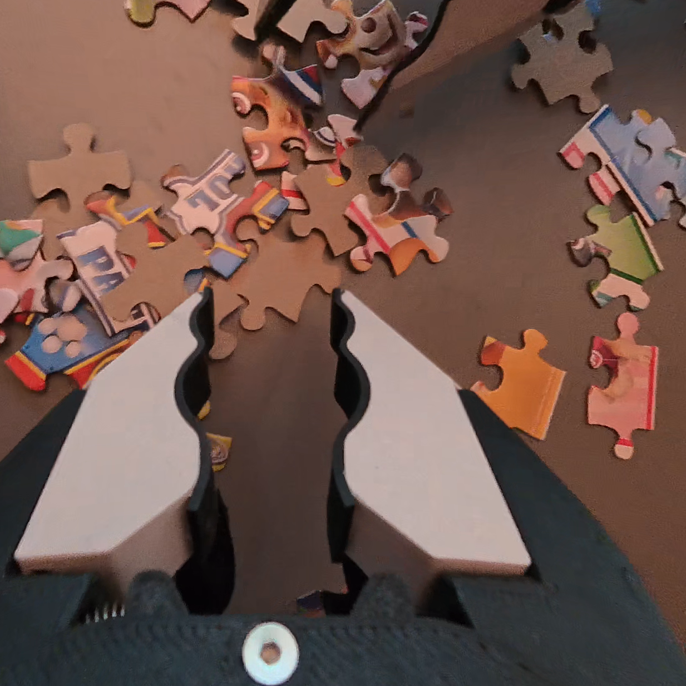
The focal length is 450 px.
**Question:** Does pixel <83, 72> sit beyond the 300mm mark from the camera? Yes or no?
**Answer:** no

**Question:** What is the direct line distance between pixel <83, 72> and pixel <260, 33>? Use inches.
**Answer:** approx. 2.6in

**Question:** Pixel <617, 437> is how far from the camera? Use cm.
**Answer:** approx. 22.1cm

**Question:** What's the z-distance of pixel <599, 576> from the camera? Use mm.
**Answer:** approx. 67mm

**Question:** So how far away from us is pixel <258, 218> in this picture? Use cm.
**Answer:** approx. 16.8cm

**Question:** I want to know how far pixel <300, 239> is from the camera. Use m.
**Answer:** approx. 0.175m

